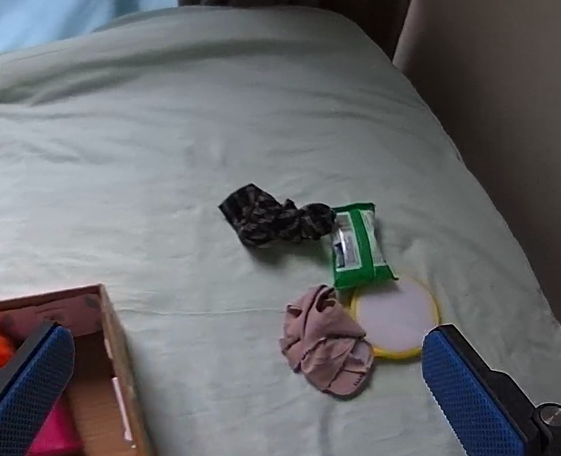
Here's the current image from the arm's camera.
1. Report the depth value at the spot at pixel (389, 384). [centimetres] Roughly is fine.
Roughly 41 centimetres
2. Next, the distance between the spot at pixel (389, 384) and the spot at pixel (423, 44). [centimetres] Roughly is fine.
Roughly 75 centimetres
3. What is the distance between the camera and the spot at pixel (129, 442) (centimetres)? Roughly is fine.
Roughly 34 centimetres
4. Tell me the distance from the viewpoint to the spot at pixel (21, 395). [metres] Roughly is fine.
Roughly 0.08 metres
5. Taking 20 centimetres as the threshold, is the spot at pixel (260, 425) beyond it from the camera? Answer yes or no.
Yes
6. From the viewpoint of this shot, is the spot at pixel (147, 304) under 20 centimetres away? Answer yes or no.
No
